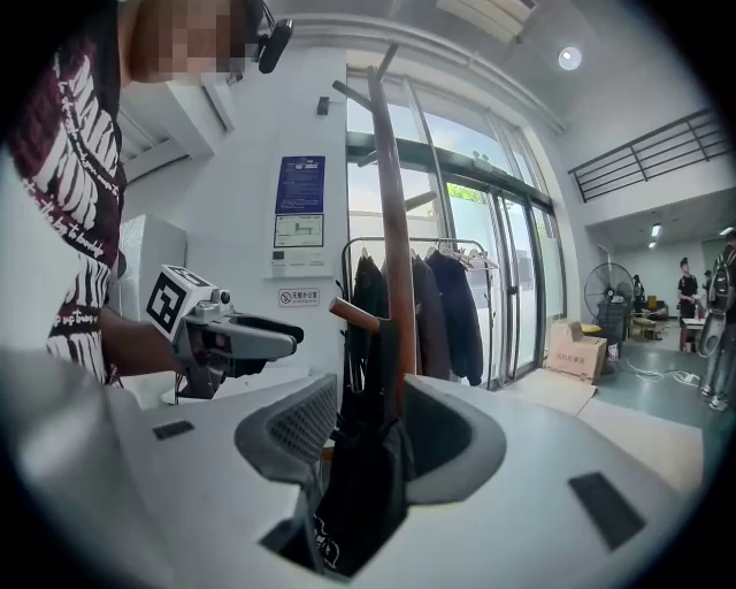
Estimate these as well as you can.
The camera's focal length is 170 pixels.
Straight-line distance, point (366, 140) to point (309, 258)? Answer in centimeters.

131.1cm

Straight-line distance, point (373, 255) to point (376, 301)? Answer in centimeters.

34.8cm

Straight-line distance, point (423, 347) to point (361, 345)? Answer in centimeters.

33.5cm

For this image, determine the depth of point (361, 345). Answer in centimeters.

92.8cm

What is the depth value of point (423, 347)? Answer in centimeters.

78.0cm

